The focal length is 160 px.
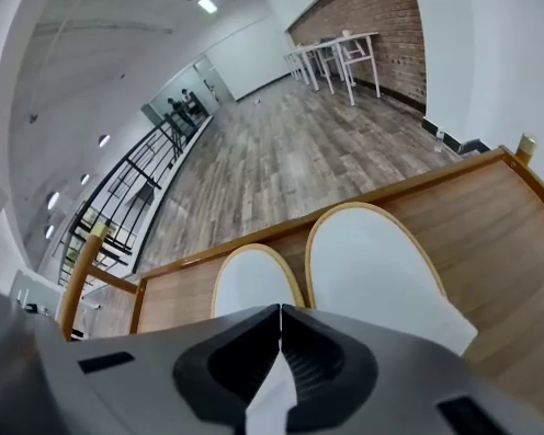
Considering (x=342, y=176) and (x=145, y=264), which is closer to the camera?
(x=342, y=176)

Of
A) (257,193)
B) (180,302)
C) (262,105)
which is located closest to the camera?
(180,302)

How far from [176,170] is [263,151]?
242.8 cm

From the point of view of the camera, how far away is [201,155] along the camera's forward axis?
3137 millimetres

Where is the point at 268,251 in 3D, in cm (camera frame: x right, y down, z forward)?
(-0.4, 3.6, 17.1)

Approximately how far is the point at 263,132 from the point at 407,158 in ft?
6.219

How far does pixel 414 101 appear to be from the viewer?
111.9 centimetres

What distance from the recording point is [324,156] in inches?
52.14

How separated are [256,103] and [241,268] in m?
4.652

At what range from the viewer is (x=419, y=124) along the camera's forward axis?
102.4cm

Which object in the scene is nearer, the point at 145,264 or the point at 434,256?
the point at 434,256

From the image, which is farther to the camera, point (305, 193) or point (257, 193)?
point (257, 193)

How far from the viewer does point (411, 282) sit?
10.2 cm

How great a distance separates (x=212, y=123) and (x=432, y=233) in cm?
604.8

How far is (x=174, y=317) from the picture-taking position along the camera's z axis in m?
0.200

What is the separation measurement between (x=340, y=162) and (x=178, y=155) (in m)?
4.148

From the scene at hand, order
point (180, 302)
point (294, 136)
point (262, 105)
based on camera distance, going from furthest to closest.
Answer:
point (262, 105), point (294, 136), point (180, 302)

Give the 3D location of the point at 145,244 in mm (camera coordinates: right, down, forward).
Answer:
(-1877, 382, 2120)

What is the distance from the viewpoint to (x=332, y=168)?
1.195 metres

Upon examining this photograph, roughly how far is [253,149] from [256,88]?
4296 mm

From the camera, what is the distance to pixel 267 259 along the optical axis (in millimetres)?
167

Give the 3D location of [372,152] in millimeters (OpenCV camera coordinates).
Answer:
(751, -499, 1096)

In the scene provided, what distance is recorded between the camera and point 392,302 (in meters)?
0.104
